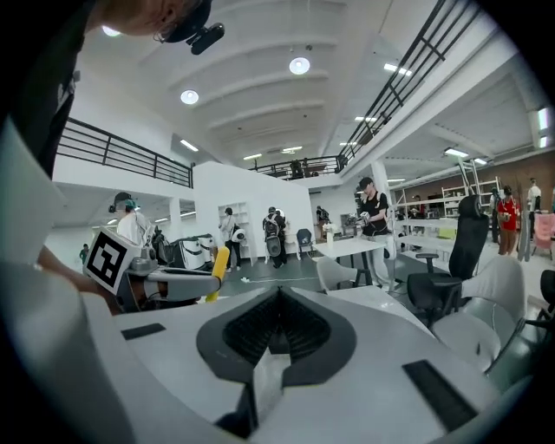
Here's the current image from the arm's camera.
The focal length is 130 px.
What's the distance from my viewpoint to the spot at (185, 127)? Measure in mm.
~3987 mm.
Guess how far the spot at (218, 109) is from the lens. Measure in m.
~4.333 m.
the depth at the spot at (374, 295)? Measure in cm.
~51.7 cm.
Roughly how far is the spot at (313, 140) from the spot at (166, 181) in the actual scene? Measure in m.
~8.035 m.
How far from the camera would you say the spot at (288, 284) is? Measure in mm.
~2309 mm.
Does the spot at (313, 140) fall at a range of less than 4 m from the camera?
No.
